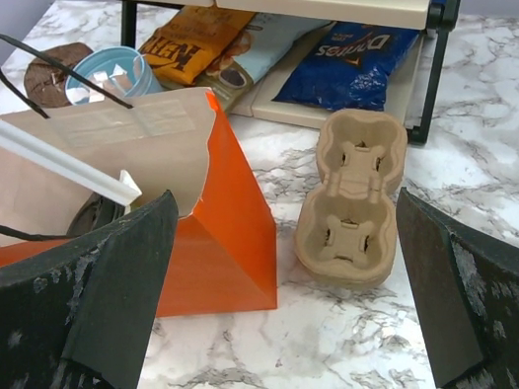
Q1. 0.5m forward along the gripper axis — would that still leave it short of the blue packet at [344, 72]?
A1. No.

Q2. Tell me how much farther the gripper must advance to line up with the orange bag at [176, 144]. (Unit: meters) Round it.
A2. 0.16

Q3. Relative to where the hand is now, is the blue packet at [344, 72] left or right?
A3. right

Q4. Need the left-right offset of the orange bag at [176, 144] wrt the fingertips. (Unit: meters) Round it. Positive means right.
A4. -0.11

